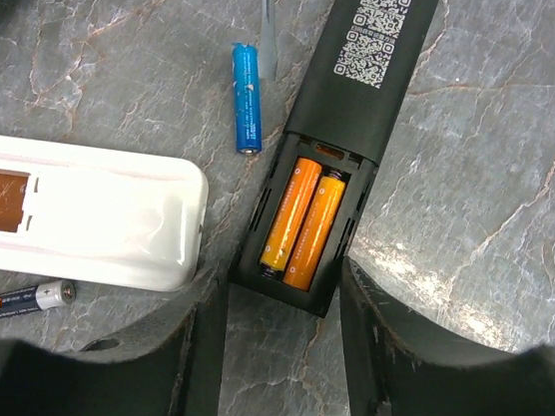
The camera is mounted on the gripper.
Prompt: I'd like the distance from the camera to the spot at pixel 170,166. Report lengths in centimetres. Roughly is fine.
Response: 14 cm

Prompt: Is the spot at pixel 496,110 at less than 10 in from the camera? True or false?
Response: True

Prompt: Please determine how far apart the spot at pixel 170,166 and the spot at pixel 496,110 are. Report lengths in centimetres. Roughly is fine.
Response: 13 cm

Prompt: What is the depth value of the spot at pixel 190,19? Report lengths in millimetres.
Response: 170 mm

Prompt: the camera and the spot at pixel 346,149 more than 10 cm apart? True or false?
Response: True

